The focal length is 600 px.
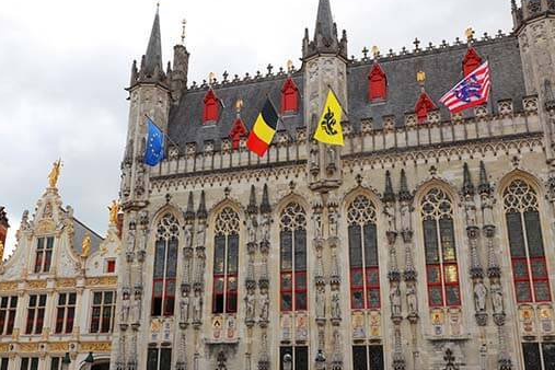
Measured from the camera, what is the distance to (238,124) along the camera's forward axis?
113 ft

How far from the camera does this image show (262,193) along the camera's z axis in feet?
105

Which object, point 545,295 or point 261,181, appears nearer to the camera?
point 545,295

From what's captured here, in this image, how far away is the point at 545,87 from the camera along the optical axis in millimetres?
29968

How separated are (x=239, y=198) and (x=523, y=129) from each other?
47.0ft

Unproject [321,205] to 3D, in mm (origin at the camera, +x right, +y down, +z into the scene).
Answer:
(2172, 1030, 30693)

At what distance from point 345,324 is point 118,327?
11895mm

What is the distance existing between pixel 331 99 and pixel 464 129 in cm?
666

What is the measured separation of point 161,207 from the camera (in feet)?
109

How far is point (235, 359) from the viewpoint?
94.9 ft

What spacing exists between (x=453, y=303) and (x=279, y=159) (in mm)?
11320

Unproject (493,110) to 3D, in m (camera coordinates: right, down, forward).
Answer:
(10.67, -3.72, 31.08)

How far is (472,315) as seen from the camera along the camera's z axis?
27.2 meters

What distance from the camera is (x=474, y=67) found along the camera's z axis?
33421 millimetres

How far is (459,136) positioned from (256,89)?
1310 cm

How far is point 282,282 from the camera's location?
30.0 metres

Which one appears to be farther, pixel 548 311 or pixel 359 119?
pixel 359 119

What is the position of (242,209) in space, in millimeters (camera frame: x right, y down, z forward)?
(-1885, 1310, 31897)

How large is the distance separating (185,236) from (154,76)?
10.9 meters

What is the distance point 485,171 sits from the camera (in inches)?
1159

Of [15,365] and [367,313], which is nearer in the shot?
[367,313]
